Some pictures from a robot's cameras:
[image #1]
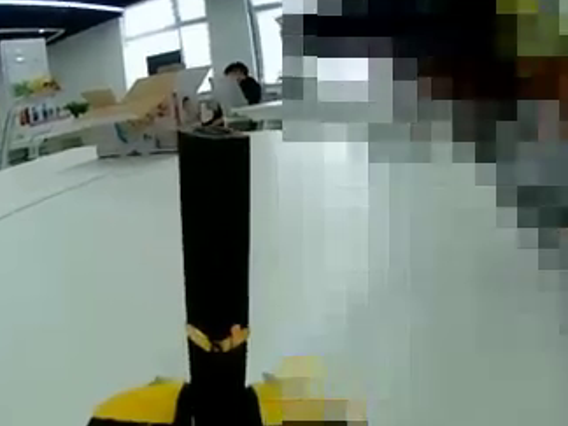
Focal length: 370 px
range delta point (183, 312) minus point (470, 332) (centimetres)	3.7
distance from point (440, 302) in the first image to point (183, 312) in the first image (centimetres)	14.2
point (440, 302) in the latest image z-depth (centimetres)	18.5
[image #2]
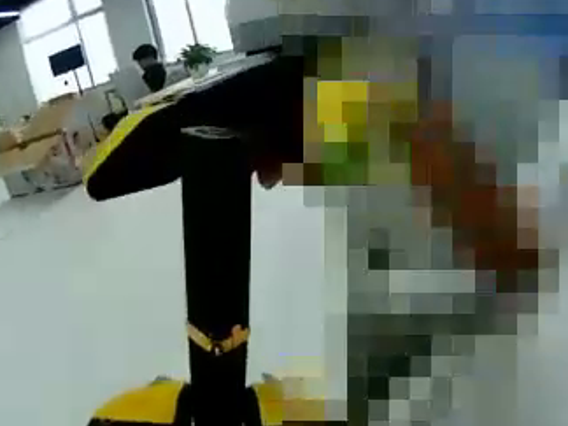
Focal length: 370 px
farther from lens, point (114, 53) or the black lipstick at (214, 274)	point (114, 53)
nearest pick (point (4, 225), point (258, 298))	point (258, 298)
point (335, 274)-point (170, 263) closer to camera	point (335, 274)
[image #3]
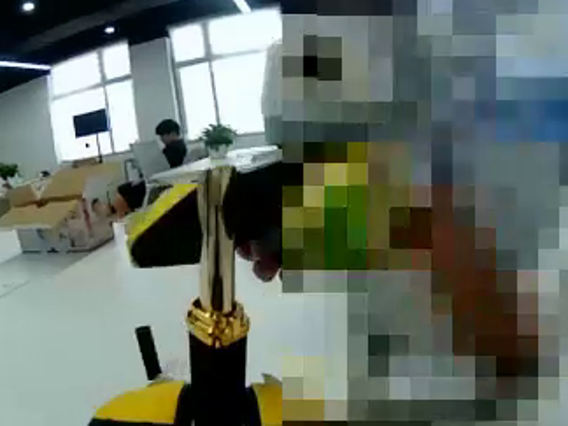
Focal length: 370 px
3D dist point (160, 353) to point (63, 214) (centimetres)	49.6
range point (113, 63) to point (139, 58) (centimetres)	48.8
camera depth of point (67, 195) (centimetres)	79.3
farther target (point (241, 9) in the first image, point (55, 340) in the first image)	point (241, 9) in the first image
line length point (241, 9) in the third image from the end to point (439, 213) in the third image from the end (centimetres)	530.8
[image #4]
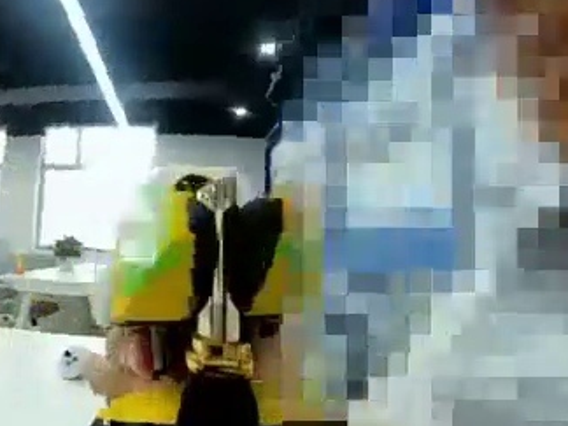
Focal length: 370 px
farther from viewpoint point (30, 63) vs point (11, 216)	point (11, 216)
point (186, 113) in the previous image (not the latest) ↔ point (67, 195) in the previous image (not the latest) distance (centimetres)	448.1
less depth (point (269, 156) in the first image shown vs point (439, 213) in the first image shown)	point (439, 213) in the first image shown
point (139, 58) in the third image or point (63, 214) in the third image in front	point (63, 214) in the third image
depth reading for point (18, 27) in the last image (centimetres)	236.2
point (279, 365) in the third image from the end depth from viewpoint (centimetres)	25.2
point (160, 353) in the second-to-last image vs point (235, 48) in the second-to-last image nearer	point (160, 353) in the second-to-last image
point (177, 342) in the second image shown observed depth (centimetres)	28.6
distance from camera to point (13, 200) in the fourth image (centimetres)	399.4
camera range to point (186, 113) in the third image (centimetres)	497.7
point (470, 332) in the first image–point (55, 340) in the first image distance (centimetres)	21.4
